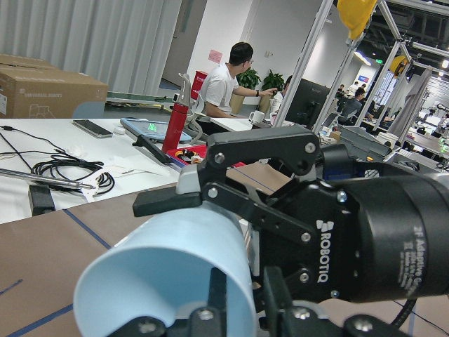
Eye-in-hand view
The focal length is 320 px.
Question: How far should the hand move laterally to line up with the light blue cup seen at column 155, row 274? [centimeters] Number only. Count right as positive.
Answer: -5.2

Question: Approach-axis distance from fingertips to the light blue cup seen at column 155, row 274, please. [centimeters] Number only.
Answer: 2.2

